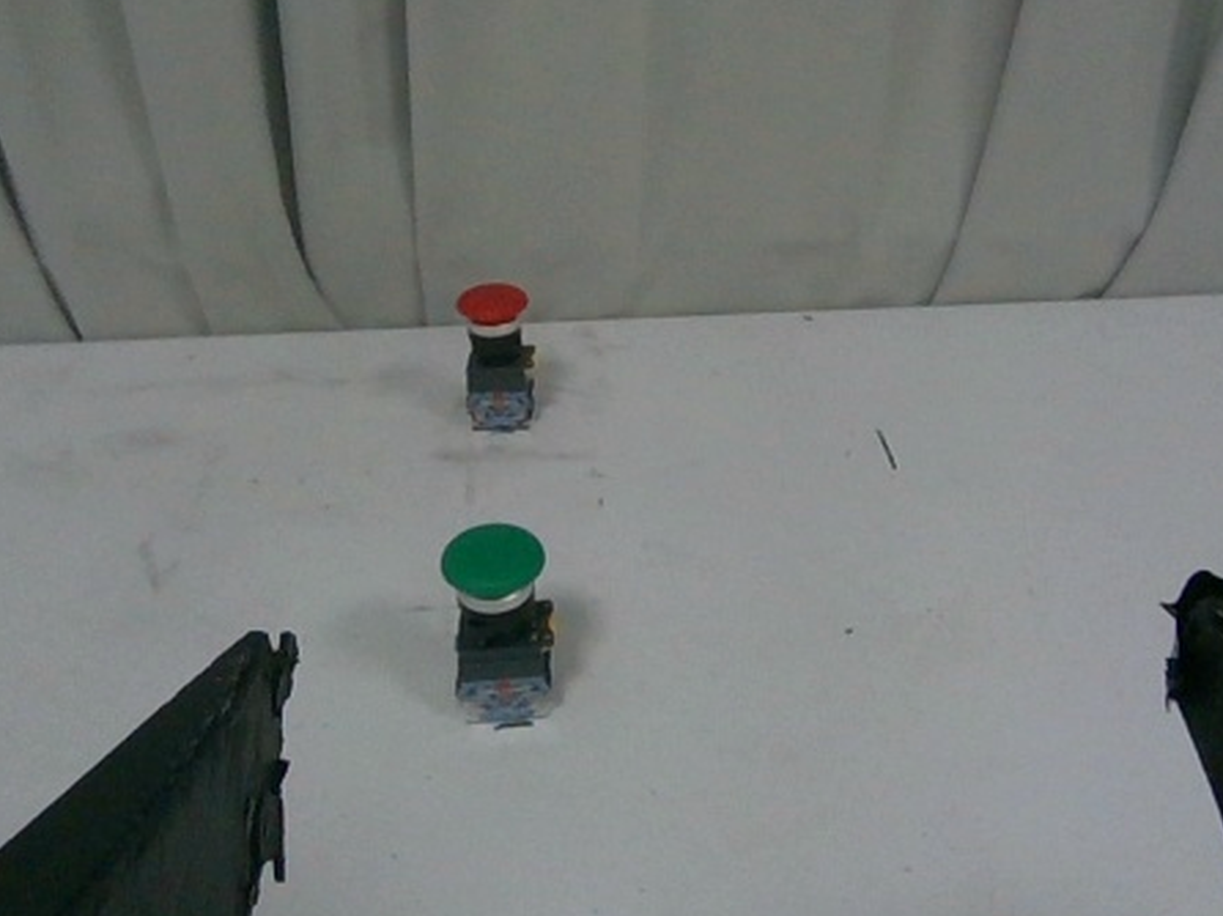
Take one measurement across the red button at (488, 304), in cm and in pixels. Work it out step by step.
Real size ≈ 4.0 cm
Edges: (456, 304), (527, 304)
Size in the image = 527 - 456 = 71 px
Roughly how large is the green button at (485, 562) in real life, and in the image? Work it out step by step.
Real size ≈ 3.9 cm
Edges: (442, 562), (544, 562)
Size in the image = 544 - 442 = 102 px
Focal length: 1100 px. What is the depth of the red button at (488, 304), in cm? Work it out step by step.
Distance = focal length × real size / size in the image = 1100 × 4.0 / 71 = 62.0 cm
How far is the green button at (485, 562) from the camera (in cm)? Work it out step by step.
Distance = focal length × real size / size in the image = 1100 × 3.9 / 102 = 42.1 cm
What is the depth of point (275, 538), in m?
0.563
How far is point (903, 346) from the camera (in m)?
0.716
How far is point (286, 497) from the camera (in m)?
0.592
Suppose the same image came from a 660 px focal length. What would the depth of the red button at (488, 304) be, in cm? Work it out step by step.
Distance = focal length × real size / size in the image = 660 × 4.0 / 71 = 37.2 cm
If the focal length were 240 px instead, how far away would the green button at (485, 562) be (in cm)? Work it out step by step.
Distance = focal length × real size / size in the image = 240 × 3.9 / 102 = 9.2 cm
